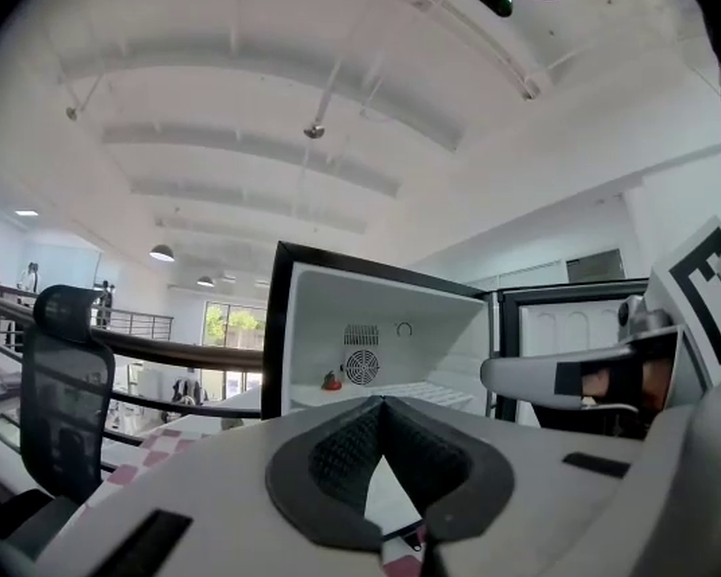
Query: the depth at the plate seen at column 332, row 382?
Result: about 376mm
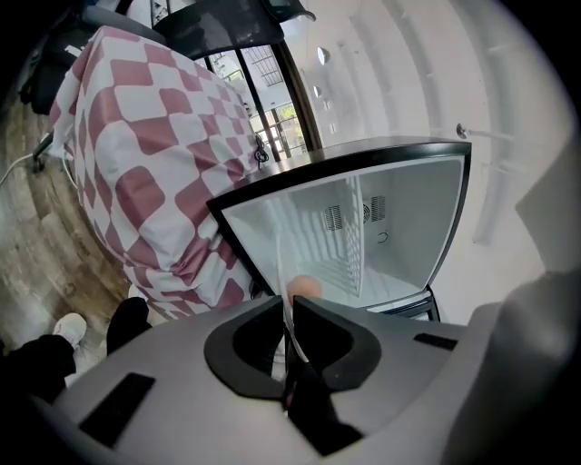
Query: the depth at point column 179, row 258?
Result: about 163mm
